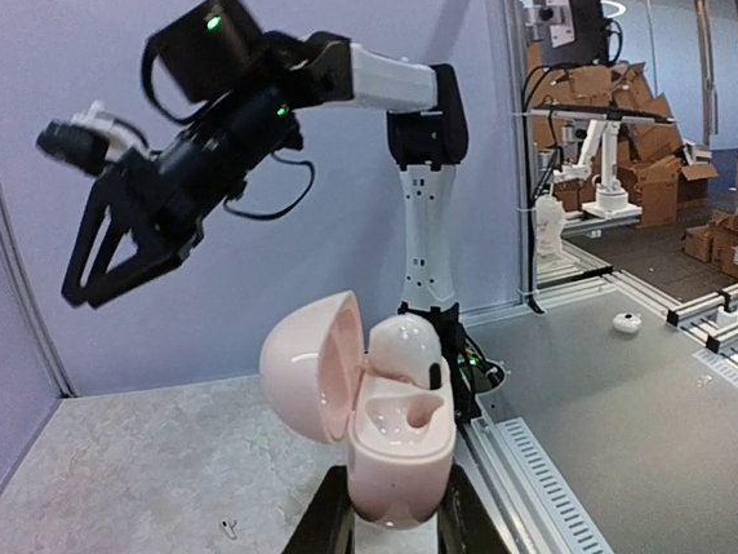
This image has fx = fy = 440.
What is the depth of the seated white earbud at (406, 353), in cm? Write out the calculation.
Real size ≈ 1.5 cm
Opposite edges: (403, 380), (411, 314)
Size in the image = √((411 − 403)² + (380 − 314)²) = 66 px
Depth = focal length × real size ÷ size in the image = 440 × 1.5 ÷ 66 = 10.0 cm
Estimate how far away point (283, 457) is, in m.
0.547
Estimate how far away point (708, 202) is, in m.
3.813
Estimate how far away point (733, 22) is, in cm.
351.5
